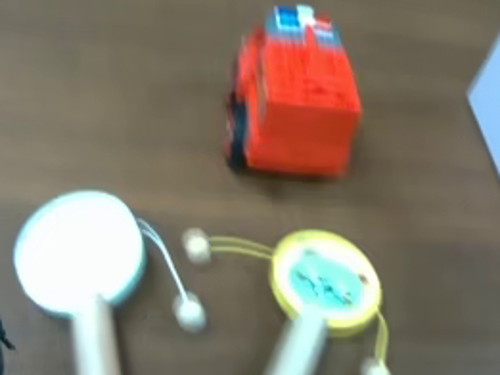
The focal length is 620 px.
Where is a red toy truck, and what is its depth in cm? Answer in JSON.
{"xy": [292, 104], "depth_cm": 28.7}
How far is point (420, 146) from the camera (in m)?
0.390
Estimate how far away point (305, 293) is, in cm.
27.5
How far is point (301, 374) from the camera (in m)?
0.241
